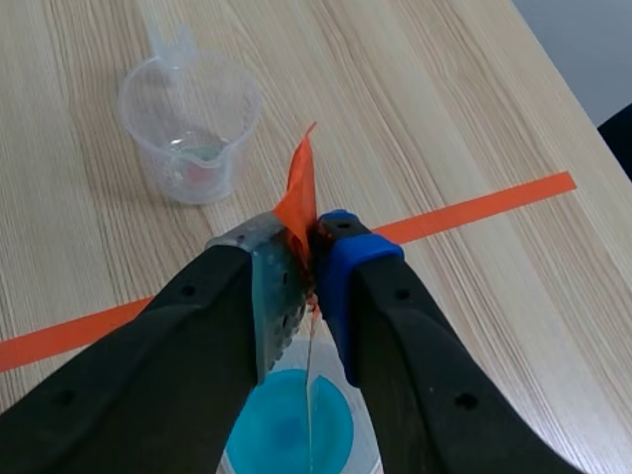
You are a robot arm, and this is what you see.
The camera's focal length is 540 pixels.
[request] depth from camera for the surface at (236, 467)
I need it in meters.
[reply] ~0.354 meters
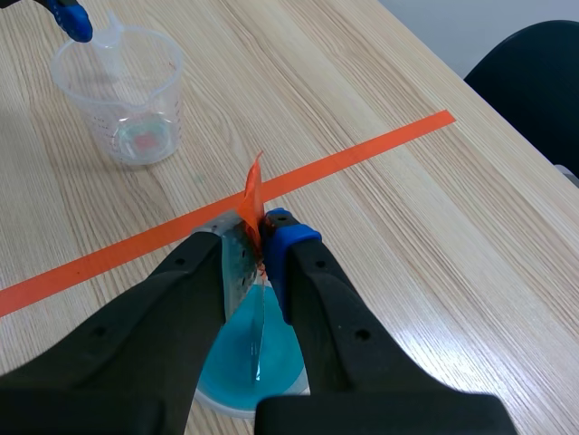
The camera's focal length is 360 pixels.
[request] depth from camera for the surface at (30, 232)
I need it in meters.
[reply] ~0.284 meters
